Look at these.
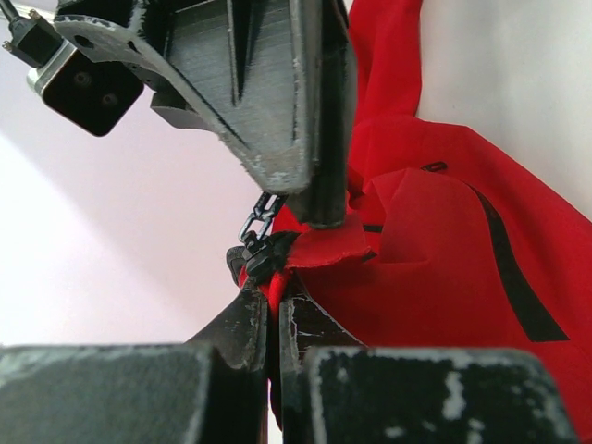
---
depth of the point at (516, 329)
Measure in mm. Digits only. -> 246
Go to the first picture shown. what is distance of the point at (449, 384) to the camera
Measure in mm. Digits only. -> 32
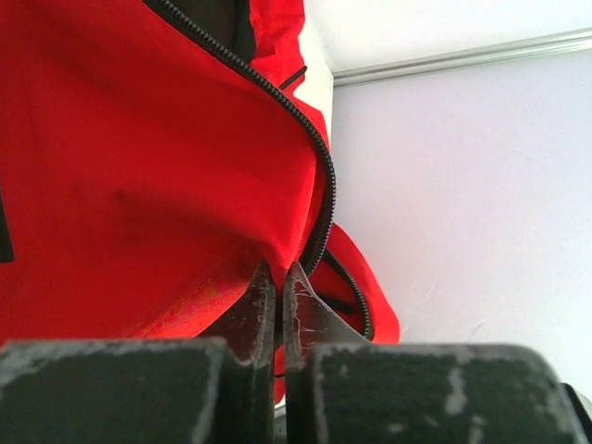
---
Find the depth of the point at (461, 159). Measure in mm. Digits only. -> 852
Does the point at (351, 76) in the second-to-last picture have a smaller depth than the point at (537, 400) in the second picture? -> No.
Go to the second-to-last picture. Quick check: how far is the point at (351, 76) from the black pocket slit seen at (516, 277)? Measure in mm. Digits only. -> 187
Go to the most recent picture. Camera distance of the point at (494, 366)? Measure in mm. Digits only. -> 33
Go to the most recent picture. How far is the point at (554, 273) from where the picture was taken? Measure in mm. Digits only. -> 741
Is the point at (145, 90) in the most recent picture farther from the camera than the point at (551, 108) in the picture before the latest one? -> No.
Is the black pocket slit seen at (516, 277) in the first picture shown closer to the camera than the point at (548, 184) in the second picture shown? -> Yes.
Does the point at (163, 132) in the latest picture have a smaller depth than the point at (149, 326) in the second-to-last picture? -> Yes.
